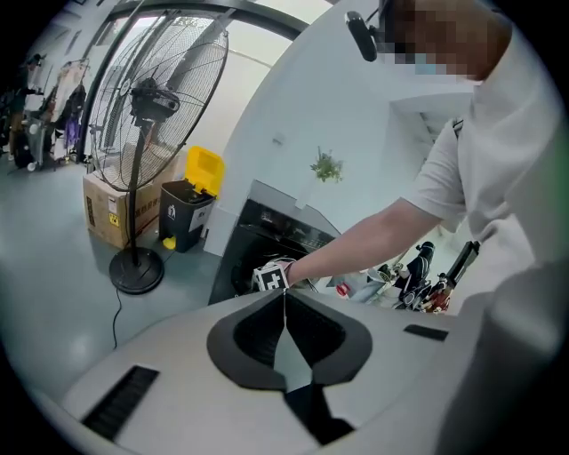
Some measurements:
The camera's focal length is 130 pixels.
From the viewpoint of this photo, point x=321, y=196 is 130.2 cm away.
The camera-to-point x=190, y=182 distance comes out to 103.1 cm.
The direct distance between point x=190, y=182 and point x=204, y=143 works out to 39.0 cm.
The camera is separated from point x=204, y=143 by 102.3 cm.
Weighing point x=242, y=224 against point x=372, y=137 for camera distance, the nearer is point x=242, y=224.
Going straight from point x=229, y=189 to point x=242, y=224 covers 71.0 cm.
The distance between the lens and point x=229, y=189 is 110.0 cm.
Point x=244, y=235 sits 55.9 cm from the camera.
